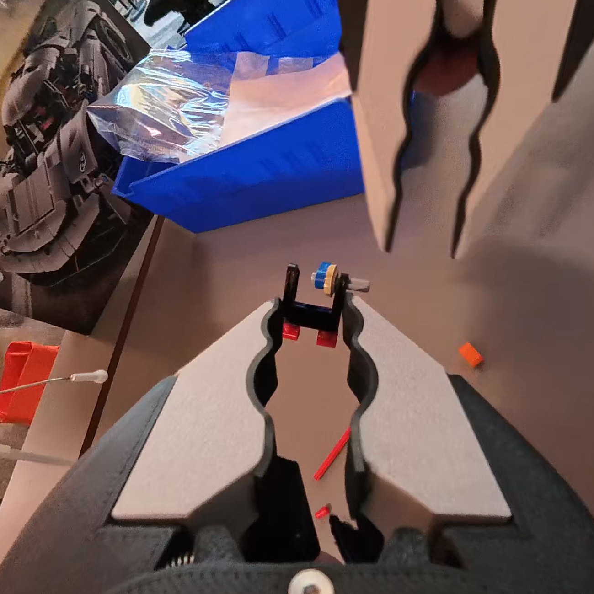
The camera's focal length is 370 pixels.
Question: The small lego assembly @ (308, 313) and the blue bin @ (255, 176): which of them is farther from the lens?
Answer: The blue bin.

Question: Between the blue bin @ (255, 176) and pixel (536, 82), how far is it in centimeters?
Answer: Around 24.8 cm.

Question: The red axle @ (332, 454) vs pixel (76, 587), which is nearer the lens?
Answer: Pixel (76, 587).

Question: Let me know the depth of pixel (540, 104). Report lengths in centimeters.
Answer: Around 13.9 cm.

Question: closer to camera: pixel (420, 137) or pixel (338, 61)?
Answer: Pixel (420, 137).

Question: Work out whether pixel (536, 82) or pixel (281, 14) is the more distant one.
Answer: Pixel (281, 14).

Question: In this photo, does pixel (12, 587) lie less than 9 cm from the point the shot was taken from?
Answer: Yep.

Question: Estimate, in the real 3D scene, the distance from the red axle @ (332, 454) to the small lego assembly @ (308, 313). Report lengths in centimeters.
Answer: Around 15.4 cm.

